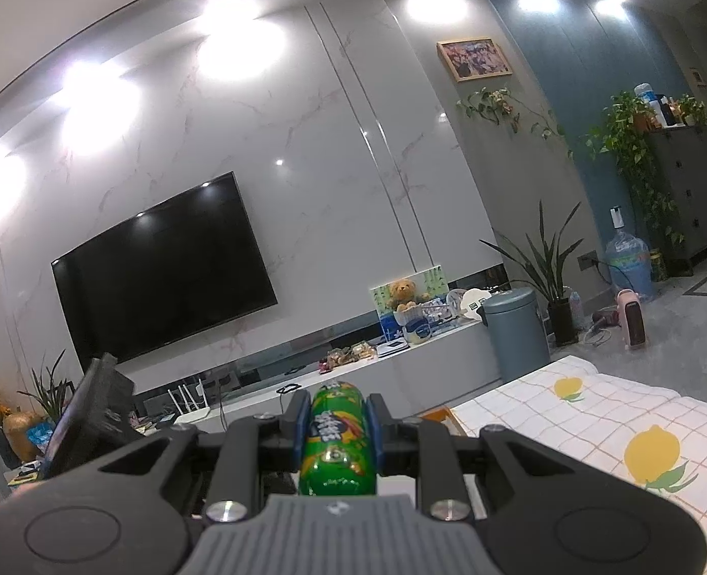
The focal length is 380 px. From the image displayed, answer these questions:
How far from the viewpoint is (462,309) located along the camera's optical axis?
5.663ft

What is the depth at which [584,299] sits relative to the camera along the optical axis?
1.955 meters

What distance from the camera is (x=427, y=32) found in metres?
1.923

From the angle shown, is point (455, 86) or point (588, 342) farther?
point (455, 86)

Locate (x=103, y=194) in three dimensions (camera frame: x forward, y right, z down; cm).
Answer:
(176.5, -140.4, -55.2)

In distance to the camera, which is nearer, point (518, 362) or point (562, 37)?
point (518, 362)

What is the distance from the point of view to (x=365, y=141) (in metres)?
1.878

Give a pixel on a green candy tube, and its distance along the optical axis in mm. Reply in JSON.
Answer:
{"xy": [338, 447], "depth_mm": 96}

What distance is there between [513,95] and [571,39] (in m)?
0.895

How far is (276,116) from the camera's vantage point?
184.2 cm

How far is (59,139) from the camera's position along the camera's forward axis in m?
1.745

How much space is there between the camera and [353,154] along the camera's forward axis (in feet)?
6.141

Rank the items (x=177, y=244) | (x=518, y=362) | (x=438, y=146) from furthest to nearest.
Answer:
(x=438, y=146), (x=177, y=244), (x=518, y=362)

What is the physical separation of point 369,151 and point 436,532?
1.974 metres

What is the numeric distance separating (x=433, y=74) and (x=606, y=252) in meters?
1.456

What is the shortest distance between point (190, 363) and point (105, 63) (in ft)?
6.070

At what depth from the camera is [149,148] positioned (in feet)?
5.861

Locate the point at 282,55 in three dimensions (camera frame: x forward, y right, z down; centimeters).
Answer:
(184.7, -38.9, -133.0)
